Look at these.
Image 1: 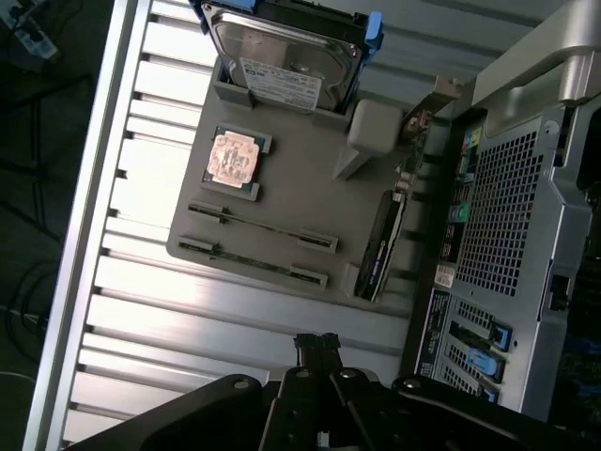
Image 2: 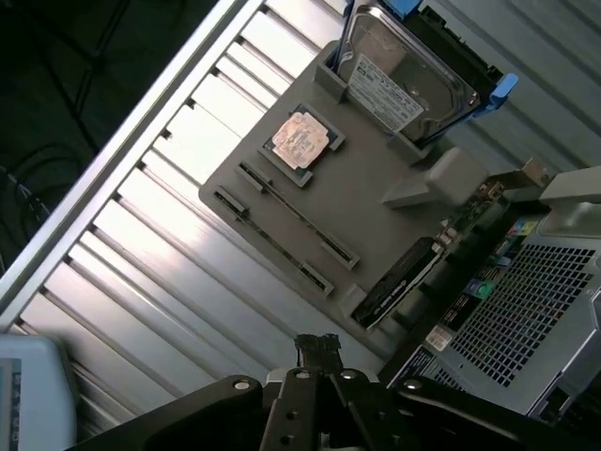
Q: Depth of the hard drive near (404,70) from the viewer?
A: 0.245 metres
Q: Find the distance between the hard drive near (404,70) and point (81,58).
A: 1.242 metres
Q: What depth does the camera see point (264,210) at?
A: 0.361 metres
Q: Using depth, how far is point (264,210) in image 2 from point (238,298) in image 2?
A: 0.091 metres
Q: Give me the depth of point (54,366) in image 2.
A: 0.337 metres
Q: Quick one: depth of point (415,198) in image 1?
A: 0.373 metres
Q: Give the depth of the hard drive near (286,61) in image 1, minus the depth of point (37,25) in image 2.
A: -0.892 metres
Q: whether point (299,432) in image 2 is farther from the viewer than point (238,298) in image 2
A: no
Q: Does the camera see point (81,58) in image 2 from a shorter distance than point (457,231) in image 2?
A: no
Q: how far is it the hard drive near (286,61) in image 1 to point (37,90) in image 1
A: 1.253 metres
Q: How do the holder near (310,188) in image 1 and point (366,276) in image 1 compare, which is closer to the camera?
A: point (366,276) in image 1
